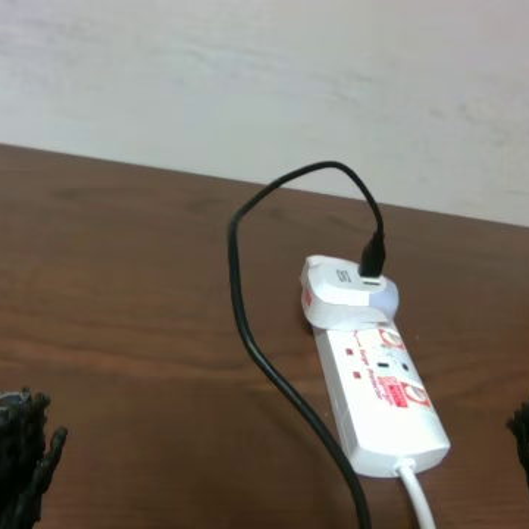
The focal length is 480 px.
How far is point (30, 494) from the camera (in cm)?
8.4
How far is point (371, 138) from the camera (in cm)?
59.6
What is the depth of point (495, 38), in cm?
54.2
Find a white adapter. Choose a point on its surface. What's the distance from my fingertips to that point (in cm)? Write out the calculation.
Where the fingertips would meet: pixel (272, 437), depth ≈ 9.5 cm
White adapter: pixel (393, 438), depth ≈ 27.0 cm
Forward = object depth - fingertip depth = 27.0 - 9.5 = 17.5 cm
Right of the fingertips ≈ 6.8 cm
Down from the fingertips ≈ 6.5 cm
Distance = sqrt(forward^2 + right^2 + down^2) = sqrt(17.5^2 + 6.8^2 + 6.5^2) = 19.9 cm
